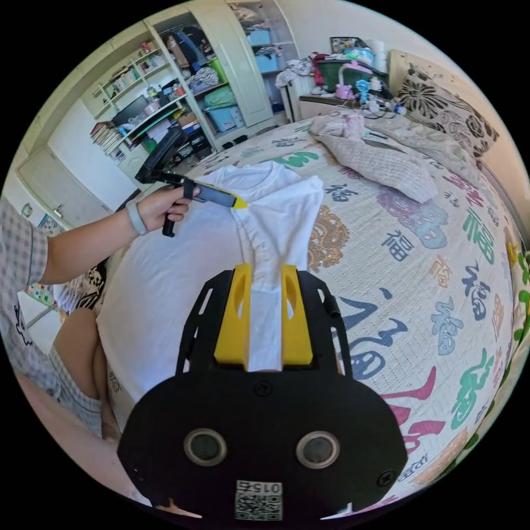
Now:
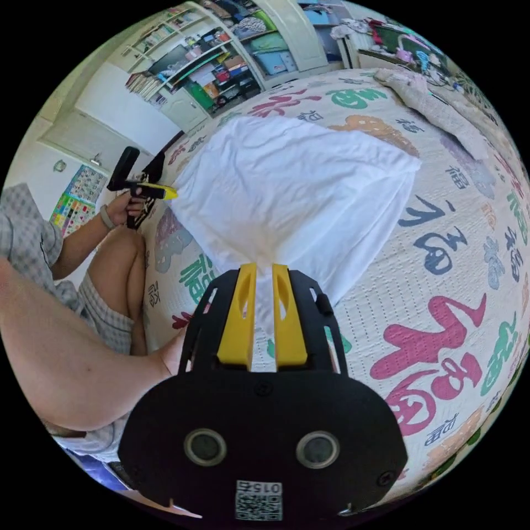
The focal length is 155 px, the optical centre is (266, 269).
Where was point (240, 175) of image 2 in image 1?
[170, 281]
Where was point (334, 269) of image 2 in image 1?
hidden
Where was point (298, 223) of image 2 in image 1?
hidden
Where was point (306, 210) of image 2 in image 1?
hidden
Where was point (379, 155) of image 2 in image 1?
[303, 250]
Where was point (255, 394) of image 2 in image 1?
on the gripper
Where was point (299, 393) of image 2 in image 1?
on the gripper
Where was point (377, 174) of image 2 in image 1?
hidden
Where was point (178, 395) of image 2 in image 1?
on the gripper
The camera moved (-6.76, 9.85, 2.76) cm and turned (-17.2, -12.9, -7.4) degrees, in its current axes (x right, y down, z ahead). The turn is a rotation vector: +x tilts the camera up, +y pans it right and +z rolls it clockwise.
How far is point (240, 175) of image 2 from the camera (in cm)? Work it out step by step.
Same point in image 1: (170, 281)
Lens distortion: too large to triangulate
Depth by eye ~ 26.5 cm
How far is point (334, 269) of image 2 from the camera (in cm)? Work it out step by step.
Same point in image 1: hidden, so can't triangulate
Depth by eye ~ 17.0 cm
